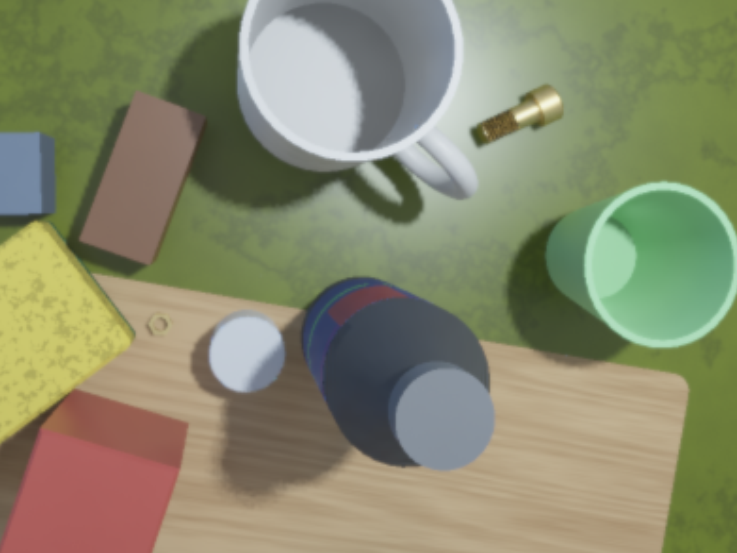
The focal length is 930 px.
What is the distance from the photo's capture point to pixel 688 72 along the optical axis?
1.544ft

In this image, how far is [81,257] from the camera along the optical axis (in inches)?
17.06

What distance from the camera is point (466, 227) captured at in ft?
1.507

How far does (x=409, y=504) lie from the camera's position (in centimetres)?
46.5

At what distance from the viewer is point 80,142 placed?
429 mm

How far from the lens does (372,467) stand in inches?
18.14

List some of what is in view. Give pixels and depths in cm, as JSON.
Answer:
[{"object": "block", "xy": [95, 491], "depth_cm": 36.2}, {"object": "mug", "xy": [353, 61], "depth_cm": 44.1}, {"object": "cylinder", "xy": [245, 351], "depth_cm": 41.7}, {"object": "bottle", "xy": [398, 374], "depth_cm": 29.8}, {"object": "nut", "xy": [155, 329], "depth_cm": 43.6}, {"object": "cup", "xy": [649, 263], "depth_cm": 45.8}]

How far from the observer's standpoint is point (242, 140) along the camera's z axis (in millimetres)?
440
